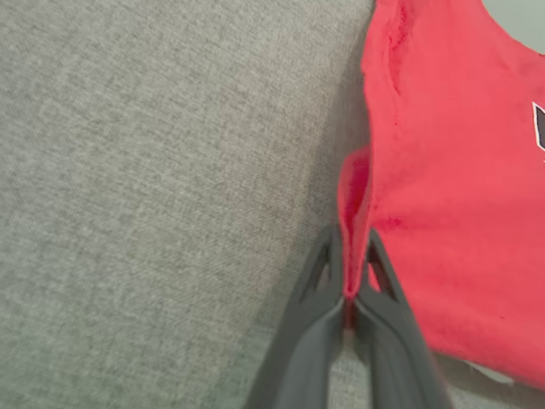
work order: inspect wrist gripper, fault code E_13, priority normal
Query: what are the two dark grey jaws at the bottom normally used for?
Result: gripping and picking things up
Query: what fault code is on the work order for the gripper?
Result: the fault code for the gripper is E_13.
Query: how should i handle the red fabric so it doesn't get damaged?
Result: hold it gently by the edge and lift slowly so it doesn't stretch or snag.
Query: Tell me the distance from the viewpoint to the garment seen at [511, 247]. (Unit: mm) Reply in plain English.
Result: 169 mm.
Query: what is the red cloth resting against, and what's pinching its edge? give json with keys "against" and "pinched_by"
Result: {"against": "grey fabric surface", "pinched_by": "dark grey gripper jaws"}
Query: I'd like the distance from the camera to the point at [326, 215]. (Unit: mm) Reply in plain English.
Result: I'd estimate 138 mm.
